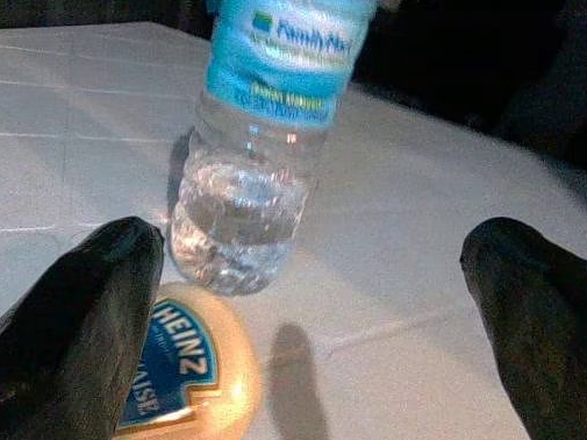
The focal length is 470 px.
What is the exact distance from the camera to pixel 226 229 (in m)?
0.22

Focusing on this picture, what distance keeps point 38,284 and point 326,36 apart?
138 mm

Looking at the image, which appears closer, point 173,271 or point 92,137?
point 173,271

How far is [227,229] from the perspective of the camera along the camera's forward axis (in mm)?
218

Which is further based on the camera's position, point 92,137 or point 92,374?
point 92,137

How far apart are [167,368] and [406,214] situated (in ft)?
0.95

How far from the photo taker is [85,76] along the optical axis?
484 millimetres

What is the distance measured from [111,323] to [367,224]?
30.2cm

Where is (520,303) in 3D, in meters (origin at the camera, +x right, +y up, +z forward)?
(0.039, -0.014, 0.083)

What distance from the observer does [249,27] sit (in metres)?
0.17

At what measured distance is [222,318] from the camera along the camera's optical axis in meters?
0.17

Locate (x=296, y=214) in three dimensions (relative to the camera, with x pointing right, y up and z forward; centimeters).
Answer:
(0.1, 0.3, 24.1)

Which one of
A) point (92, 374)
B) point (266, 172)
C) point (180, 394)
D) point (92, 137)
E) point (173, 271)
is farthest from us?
point (92, 137)

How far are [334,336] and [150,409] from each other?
123 millimetres

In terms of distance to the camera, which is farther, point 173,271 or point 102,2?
point 102,2

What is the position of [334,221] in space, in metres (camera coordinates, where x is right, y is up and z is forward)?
(0.030, -0.001, 0.352)

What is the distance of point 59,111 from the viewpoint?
0.39m

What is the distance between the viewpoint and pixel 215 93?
18.6cm

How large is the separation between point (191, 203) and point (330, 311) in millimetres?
97

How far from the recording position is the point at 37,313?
0.07m

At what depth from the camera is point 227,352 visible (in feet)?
0.52

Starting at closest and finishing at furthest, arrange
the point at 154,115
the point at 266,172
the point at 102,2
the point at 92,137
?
the point at 266,172 → the point at 92,137 → the point at 154,115 → the point at 102,2

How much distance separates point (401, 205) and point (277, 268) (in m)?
0.19
